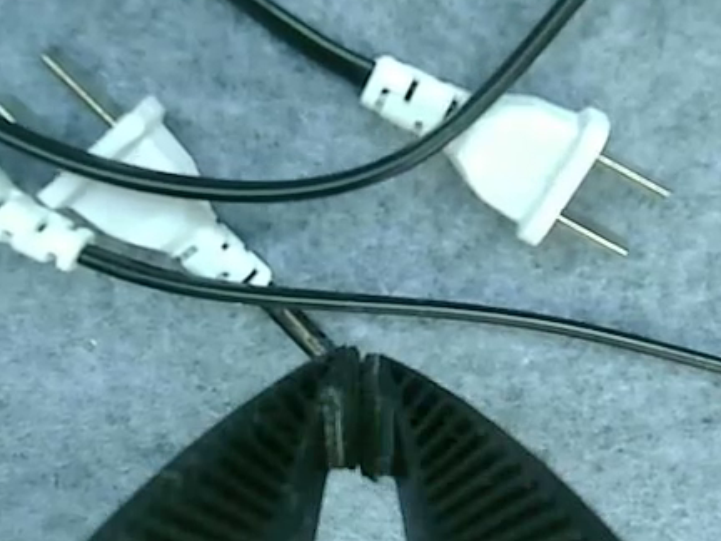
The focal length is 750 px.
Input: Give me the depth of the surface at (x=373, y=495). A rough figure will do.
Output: About 18 centimeters from the camera.
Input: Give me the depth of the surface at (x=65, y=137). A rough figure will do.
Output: About 14 centimeters from the camera.
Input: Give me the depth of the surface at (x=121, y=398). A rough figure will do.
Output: About 17 centimeters from the camera.
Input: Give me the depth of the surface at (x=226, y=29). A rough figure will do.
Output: About 13 centimeters from the camera.
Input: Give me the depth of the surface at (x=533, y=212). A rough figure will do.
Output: About 13 centimeters from the camera.
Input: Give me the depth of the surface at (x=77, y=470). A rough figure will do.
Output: About 18 centimeters from the camera.
